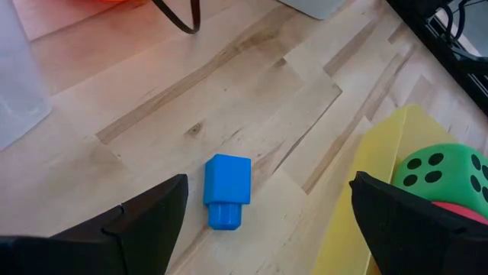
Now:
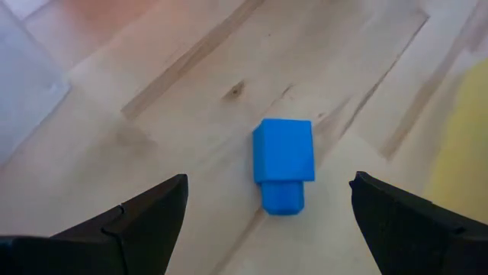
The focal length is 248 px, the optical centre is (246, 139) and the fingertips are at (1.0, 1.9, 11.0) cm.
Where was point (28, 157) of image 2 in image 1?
[6, 164]
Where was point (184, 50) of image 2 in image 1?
[156, 92]
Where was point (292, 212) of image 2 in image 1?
[232, 228]
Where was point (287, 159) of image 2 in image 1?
[230, 186]
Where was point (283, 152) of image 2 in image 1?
[228, 180]
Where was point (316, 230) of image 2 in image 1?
[248, 244]
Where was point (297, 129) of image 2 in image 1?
[240, 164]
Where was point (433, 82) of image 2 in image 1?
[342, 138]
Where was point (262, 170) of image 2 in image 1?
[212, 193]
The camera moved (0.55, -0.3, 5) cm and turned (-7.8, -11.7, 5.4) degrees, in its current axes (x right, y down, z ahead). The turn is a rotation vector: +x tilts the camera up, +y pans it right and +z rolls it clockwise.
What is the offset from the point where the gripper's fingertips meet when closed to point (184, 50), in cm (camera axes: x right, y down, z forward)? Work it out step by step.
In image 1: (156, 92)
Lens distortion: small
With the camera's turn undone = (156, 92) rotated by (7.8, 11.7, -5.4) degrees = (203, 66)
Parallax in x = 203 - 184 = 19 px
Pixels from centre = 203 - 246 = -43 px
Depth = (focal length * move right - pixels from centre * move ahead) / parallax = (248 * 0.55 - (-43) * 5) / 19 = (136.4 - (-215)) / 19 = 351.4 / 19 = 18.5 cm
Right of the camera = (x - centre x) * depth / focal length = (184 - 246) * 18.5 / 248 = -4.6 cm
Down from the camera = (y - centre y) * depth / focal length = (50 - 139) * 18.5 / 248 = -6.6 cm
From the fingertips = (right, down, depth) - fingertips = (-4.6, -6.6, 18.5) - (1.0, 1.9, 11.0) = (-5.6, -8.5, 7.5) cm
Is that point where the fingertips would close? no
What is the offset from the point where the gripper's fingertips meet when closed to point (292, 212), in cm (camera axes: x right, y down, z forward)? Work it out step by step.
In image 1: (232, 228)
Lens distortion: small
With the camera's turn undone = (232, 228) rotated by (7.8, 11.7, -5.4) degrees = (289, 191)
Parallax in y = 191 - 212 = -21 px
Pixels from centre = 191 - 139 = 52 px
Depth = (focal length * move down - pixels from centre * move ahead) / parallax = (248 * (-0.3) - 52 * 5) / (-21) = (-74.4 - 260) / (-21) = -334.4 / (-21) = 15.9 cm
Right of the camera = (x - centre x) * depth / focal length = (292 - 246) * 15.9 / 248 = 2.9 cm
Down from the camera = (y - centre y) * depth / focal length = (212 - 139) * 15.9 / 248 = 4.7 cm
From the fingertips = (right, down, depth) - fingertips = (2.9, 4.7, 15.9) - (1.0, 1.9, 11.0) = (1.9, 2.8, 4.9) cm
Is that point where the fingertips would close? no
